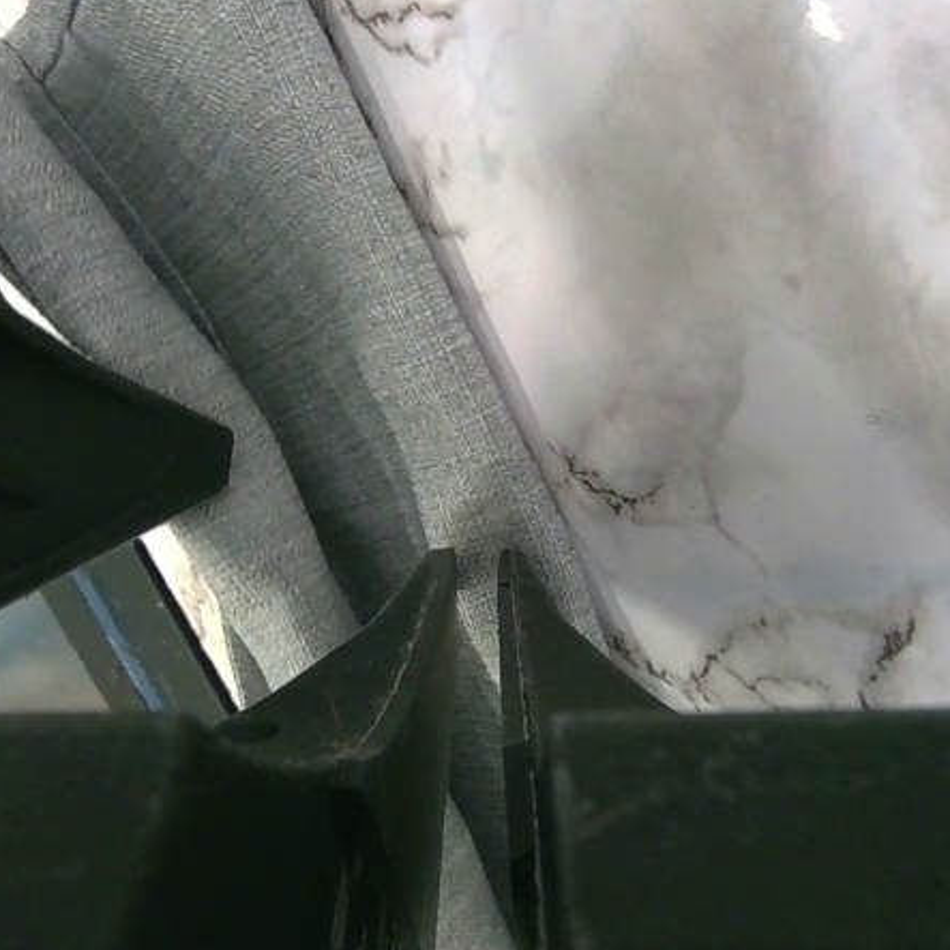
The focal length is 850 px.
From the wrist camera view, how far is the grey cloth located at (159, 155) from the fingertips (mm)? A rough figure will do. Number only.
100

